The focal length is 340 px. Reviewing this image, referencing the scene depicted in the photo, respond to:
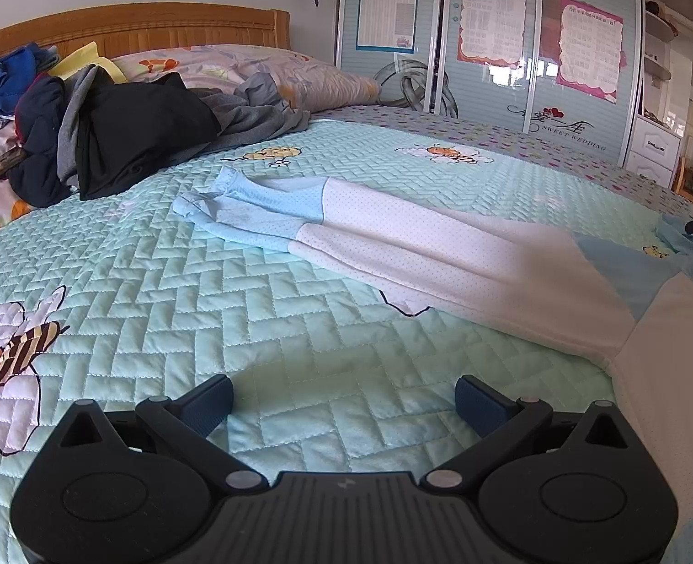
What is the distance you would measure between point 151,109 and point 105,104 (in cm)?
10.2

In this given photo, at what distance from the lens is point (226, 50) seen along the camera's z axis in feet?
2.769

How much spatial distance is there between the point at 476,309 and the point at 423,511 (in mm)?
162

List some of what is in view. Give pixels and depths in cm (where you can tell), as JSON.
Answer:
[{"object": "shirt", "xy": [433, 257], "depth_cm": 25.3}, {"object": "headboard", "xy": [158, 29]}]

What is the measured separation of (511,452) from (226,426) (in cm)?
10.8

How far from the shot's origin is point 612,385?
14.8 centimetres

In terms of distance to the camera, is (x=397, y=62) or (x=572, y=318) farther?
(x=397, y=62)

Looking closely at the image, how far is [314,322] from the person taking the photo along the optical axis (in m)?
0.187

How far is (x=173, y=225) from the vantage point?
0.287 meters

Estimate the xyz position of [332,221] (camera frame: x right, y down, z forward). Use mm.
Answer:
(-12, -52, 294)

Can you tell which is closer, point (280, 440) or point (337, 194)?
point (280, 440)

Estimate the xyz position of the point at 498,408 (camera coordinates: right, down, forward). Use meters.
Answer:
(0.050, 0.041, 0.100)

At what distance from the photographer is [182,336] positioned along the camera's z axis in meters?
0.171

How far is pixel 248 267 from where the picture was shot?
233mm

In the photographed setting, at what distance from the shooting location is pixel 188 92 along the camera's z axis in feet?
1.613

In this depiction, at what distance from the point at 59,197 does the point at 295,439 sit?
0.559 meters

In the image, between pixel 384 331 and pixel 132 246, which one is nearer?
pixel 384 331

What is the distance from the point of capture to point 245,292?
20.7 centimetres
